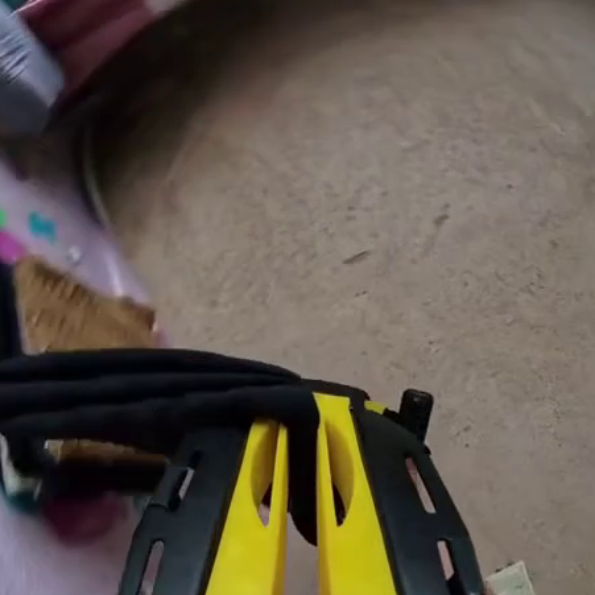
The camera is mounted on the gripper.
How far does the camera sit from point <585, 164>? -> Looks like 79.8 cm.
What distance is point <265, 75> from the camera at? -> Roughly 116.7 cm from the viewpoint.
Quick one: point <384, 157> nearer the lens than point <48, 480>? Reply YES or NO. -> NO
